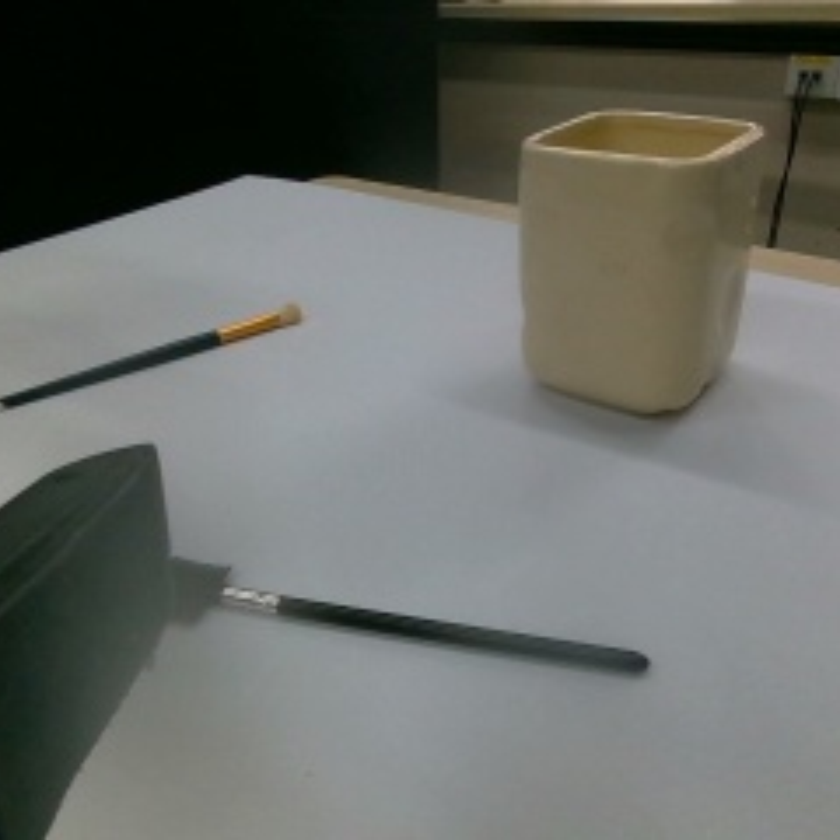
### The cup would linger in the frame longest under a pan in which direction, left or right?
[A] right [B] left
A

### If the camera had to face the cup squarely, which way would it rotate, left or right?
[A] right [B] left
A

